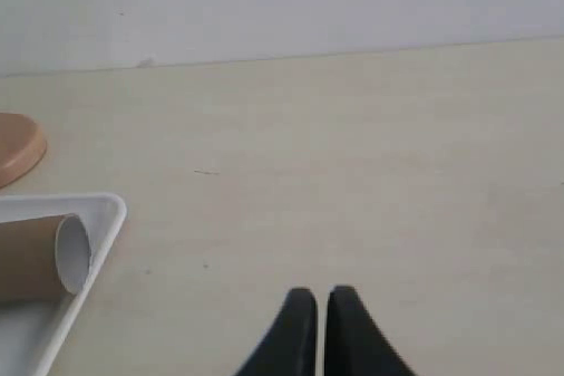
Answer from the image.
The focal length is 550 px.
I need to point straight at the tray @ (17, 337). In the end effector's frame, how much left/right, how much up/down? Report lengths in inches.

Left by 7.2 inches / down by 5.2 inches.

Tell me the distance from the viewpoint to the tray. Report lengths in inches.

Roughly 13.1 inches.

